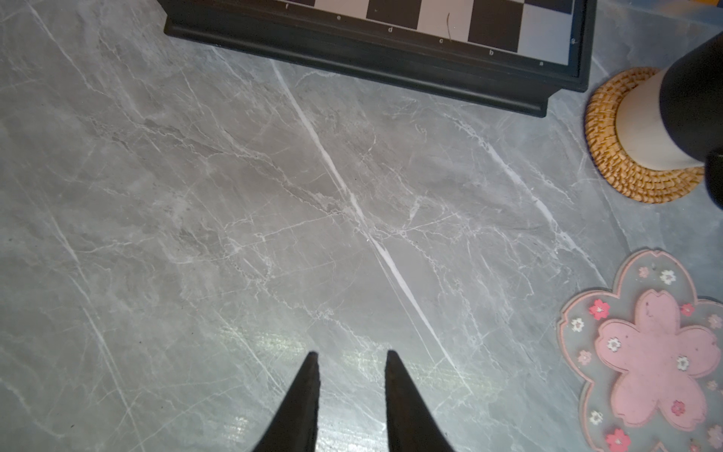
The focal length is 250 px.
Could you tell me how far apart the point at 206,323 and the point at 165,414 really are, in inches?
2.6
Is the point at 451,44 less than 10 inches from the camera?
yes
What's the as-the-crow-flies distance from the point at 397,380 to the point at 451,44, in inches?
7.6
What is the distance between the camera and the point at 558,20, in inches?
7.0
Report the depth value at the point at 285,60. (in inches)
8.1
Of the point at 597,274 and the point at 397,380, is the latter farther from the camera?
no
